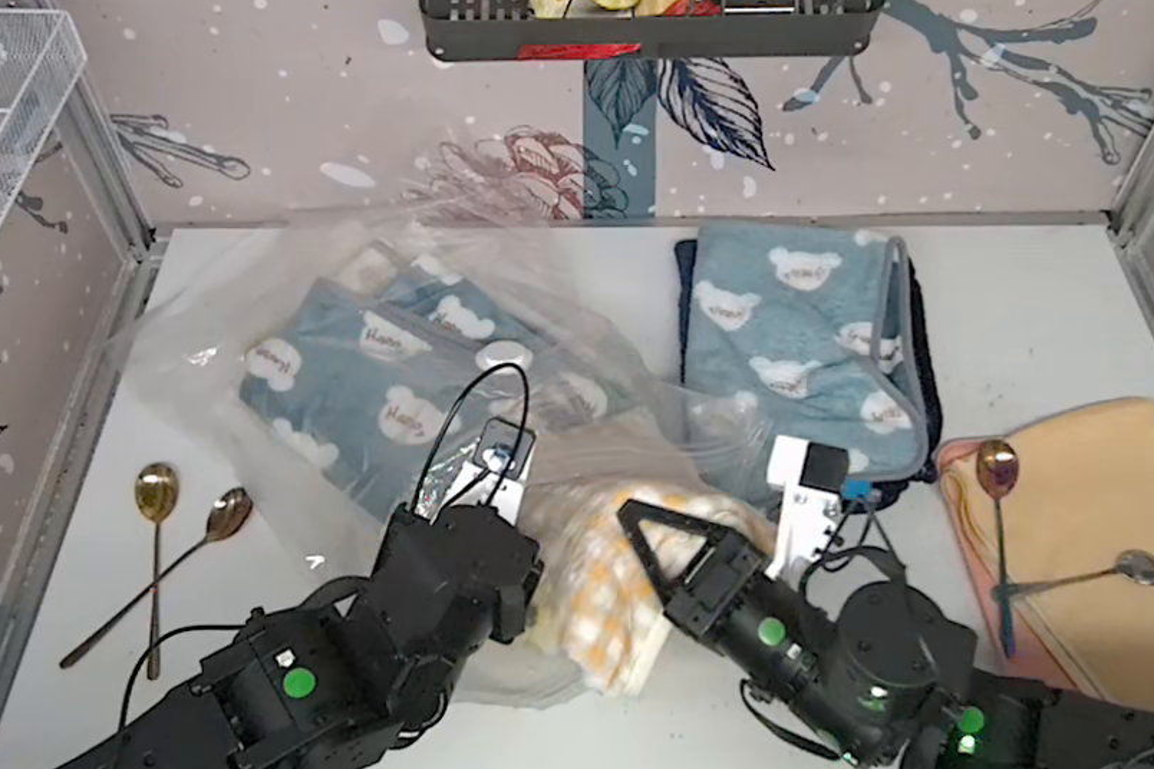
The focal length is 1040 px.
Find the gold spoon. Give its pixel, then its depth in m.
(157, 488), 0.995 m
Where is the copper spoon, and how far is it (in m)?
(230, 510), 0.981 m
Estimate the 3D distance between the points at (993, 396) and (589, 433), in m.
0.439
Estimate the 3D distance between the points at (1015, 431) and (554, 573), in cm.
56.9
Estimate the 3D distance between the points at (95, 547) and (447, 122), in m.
0.573
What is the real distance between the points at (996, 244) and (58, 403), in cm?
106.8
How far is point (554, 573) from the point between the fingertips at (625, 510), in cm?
6.2
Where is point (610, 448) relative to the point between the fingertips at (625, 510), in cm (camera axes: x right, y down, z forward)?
-0.2, -0.6, 26.1
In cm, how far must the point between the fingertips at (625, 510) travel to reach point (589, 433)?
27.1
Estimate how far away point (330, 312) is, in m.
1.066
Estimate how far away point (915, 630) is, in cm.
53.1
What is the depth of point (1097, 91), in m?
1.178
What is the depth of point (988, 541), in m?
0.961
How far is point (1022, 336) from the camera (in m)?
1.130
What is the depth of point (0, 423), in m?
1.017
